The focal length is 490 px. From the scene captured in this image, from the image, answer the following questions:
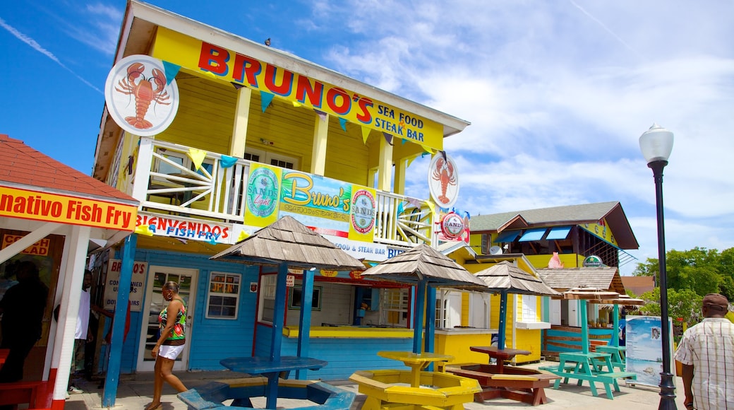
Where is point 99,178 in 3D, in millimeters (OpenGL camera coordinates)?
(-9602, 951, -17781)

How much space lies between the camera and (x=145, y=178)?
24.5 feet

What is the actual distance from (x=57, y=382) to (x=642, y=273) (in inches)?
2317

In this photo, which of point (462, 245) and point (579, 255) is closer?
point (462, 245)

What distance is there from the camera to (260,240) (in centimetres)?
549

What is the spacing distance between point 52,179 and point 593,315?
19.7 metres

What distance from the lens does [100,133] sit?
12.7m

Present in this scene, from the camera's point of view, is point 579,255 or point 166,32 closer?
point 166,32

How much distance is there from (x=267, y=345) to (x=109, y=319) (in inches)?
118

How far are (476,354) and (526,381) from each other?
487 centimetres

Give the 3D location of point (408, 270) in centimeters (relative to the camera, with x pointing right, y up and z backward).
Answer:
(56, -88, -668)

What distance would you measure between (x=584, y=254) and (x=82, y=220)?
27.1m

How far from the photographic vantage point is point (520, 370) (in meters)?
9.44

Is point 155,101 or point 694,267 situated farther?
point 694,267

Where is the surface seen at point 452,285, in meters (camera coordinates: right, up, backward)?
(1.39, -1.30, -8.04)

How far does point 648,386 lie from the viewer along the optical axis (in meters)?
11.2

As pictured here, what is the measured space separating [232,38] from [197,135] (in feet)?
9.25

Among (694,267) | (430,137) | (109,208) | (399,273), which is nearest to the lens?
(109,208)

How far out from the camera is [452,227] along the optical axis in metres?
10.8

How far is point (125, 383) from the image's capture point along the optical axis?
8539mm

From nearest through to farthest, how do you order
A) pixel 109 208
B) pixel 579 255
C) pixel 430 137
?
pixel 109 208, pixel 430 137, pixel 579 255

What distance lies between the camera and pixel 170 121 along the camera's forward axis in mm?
7652

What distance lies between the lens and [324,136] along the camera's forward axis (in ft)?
32.0
